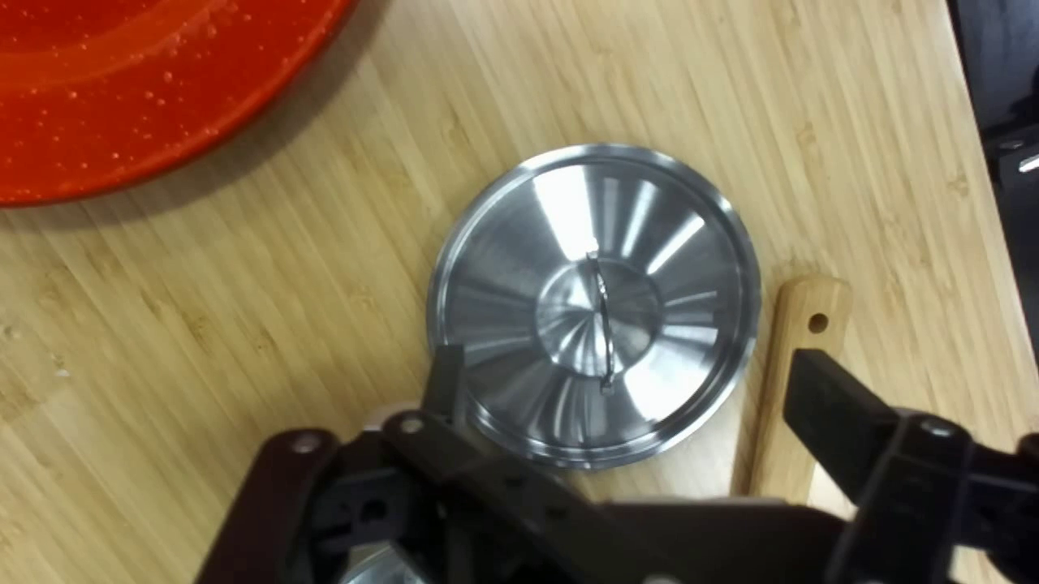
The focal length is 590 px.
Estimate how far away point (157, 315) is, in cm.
21.2
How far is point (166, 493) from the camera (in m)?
0.229
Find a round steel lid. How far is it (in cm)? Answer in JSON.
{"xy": [519, 308], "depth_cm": 21.5}
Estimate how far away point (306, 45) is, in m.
0.173
